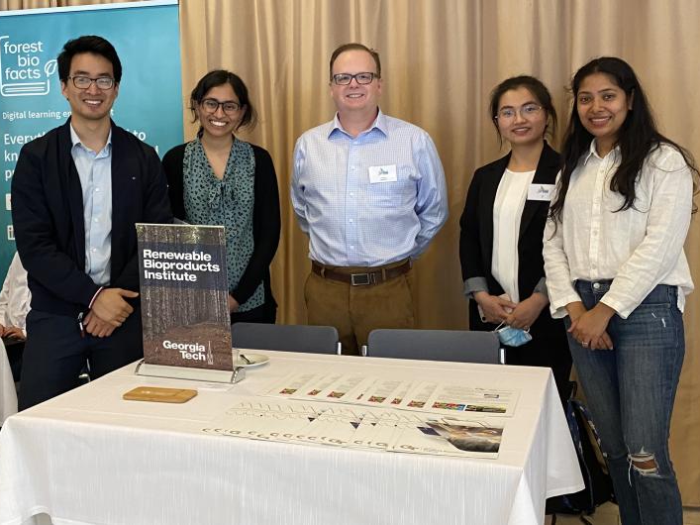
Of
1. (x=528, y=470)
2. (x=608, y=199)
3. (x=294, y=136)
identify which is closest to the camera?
(x=528, y=470)

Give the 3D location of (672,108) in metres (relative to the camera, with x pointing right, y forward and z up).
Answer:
(1.38, 3.02, 0.66)

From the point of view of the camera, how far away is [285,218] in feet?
12.1

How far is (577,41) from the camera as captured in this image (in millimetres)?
3127

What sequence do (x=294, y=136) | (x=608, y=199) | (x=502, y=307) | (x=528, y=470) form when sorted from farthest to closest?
(x=294, y=136), (x=502, y=307), (x=608, y=199), (x=528, y=470)

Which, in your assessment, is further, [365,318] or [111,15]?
[111,15]

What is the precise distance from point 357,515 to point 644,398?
110 cm

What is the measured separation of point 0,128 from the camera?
3910 mm

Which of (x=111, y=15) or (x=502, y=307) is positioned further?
(x=111, y=15)

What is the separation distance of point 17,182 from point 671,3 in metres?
2.70

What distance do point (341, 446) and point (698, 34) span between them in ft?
8.18

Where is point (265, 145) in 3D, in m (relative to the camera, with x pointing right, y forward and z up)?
(-0.44, 3.67, 0.61)

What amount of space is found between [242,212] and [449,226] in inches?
41.4

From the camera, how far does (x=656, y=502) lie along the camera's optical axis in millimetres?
2148

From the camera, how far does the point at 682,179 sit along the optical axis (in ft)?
6.93

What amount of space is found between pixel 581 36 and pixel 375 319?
1556 millimetres

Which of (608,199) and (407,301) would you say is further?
(407,301)

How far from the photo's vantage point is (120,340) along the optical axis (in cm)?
246

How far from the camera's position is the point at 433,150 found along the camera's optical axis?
294 cm

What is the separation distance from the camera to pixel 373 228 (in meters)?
2.82

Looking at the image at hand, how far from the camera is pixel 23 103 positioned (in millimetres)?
3859

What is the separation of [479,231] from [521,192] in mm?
232

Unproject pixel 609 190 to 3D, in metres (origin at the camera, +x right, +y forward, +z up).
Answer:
(0.80, 2.19, 0.22)
